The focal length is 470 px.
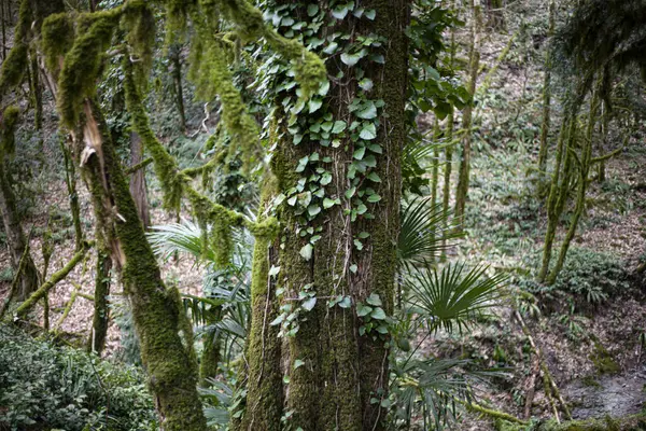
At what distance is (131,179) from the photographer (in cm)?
930

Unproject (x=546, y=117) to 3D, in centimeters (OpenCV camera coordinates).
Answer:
(458, -200, 964)

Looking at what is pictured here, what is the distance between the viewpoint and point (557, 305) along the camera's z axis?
27.2 feet

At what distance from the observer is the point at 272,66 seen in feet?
10.0

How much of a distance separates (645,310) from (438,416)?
22.0 feet

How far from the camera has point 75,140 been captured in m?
2.15

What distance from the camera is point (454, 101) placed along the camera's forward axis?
4352 millimetres

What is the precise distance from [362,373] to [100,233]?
1.78m

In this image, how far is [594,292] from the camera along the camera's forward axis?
8.16 meters

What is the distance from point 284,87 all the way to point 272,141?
368 millimetres

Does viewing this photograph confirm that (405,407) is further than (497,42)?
No

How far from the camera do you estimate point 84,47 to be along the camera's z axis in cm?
206

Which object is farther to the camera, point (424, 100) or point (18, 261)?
point (18, 261)

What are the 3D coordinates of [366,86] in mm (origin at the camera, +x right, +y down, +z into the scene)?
(265, -783, 2859)

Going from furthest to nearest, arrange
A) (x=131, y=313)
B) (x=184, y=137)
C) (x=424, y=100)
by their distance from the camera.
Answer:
1. (x=184, y=137)
2. (x=424, y=100)
3. (x=131, y=313)

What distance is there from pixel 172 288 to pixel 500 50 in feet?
46.8

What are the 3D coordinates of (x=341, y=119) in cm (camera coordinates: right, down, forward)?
(12, -60, 294)

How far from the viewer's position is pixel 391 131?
9.97 ft

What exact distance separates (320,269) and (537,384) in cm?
579

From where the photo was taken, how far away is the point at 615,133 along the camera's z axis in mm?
10766

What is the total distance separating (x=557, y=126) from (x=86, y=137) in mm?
11609

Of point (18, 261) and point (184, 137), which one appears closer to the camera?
point (18, 261)

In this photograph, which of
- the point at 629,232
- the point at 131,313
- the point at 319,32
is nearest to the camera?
the point at 131,313
